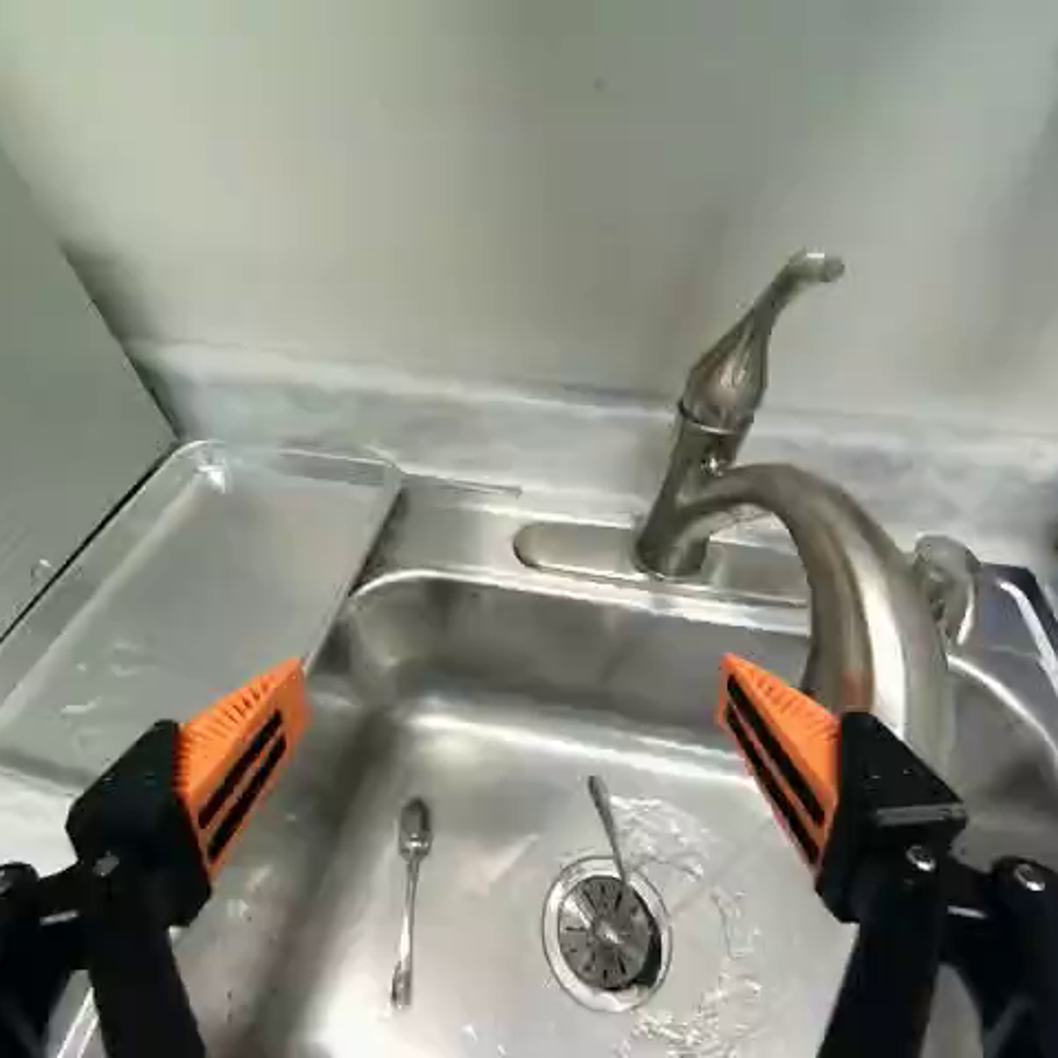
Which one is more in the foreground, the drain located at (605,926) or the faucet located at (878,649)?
faucet
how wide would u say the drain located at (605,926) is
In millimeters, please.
113
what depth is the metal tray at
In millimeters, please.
452
